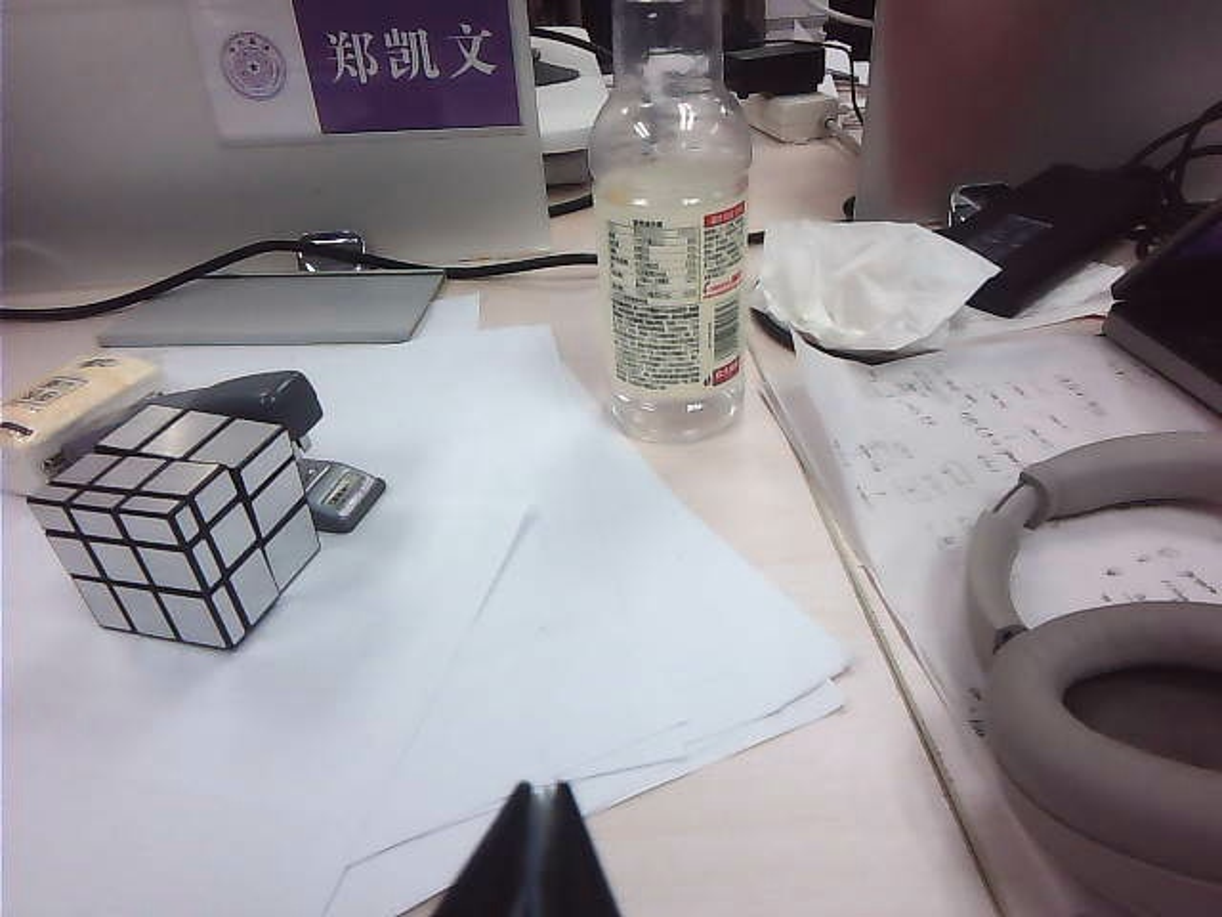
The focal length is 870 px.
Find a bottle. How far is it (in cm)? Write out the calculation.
Location: (673, 134)
Edges: (596, 220), (745, 220)
Apparent size = 745 - 596 = 149 px
Real size ≈ 5.9 cm
Distance = focal length * real size / apparent size = 870 * 5.9 / 149 = 34.4 cm
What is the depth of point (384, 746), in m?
0.261
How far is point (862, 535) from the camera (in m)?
0.329
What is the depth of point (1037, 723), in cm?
21.1
